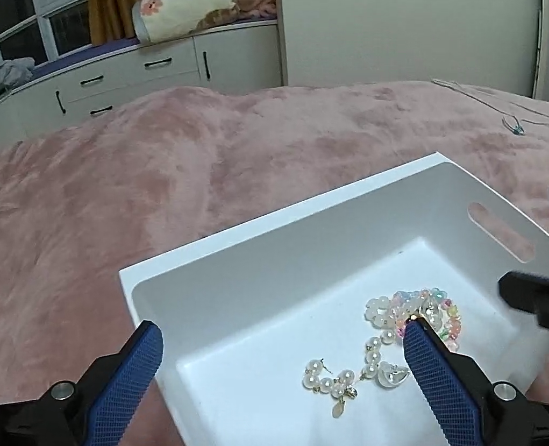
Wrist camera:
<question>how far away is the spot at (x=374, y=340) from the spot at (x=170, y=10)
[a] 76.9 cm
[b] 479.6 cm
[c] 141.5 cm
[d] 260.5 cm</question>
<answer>c</answer>
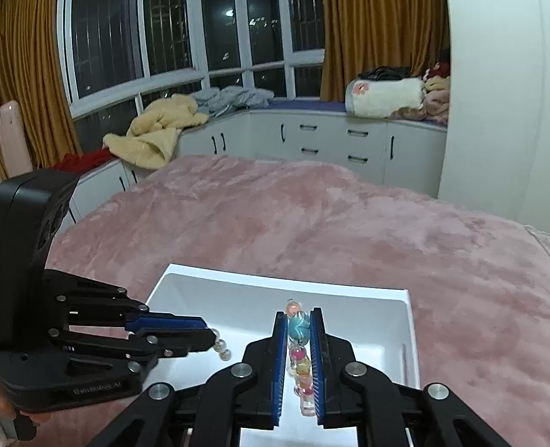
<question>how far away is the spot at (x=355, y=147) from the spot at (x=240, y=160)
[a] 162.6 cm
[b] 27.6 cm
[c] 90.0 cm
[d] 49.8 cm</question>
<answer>c</answer>
